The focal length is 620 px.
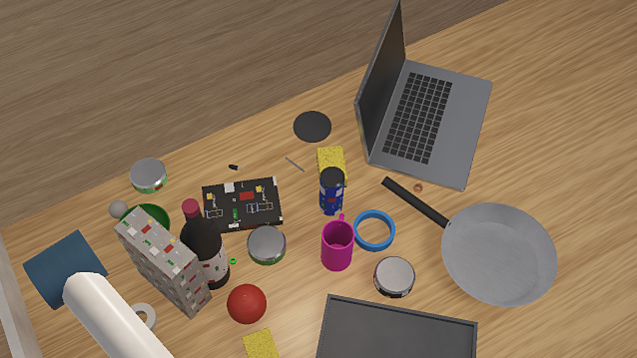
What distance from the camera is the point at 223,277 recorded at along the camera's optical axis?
1.29 meters

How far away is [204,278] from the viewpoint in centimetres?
120.7

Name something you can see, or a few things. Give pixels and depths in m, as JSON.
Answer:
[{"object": "pan", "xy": [492, 250], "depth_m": 1.365}, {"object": "book", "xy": [243, 204], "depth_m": 1.397}, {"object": "can", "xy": [331, 190], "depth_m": 1.308}]

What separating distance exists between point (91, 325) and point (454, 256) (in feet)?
2.77

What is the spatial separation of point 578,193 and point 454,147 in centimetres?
29.6

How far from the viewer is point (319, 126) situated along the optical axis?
5.035 feet

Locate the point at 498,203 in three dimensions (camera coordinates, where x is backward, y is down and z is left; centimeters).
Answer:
(-137.9, 5.5, -39.4)

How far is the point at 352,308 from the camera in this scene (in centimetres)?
129.2

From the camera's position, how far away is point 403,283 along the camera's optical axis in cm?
128.9

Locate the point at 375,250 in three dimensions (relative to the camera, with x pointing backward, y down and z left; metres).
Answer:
(-1.358, 0.156, -0.124)

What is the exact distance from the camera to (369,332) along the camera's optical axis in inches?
49.87

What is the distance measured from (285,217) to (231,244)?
0.445 ft

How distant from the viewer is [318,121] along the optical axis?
1543mm

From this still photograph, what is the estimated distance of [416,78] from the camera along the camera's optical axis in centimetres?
160.7

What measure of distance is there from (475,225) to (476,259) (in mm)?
82
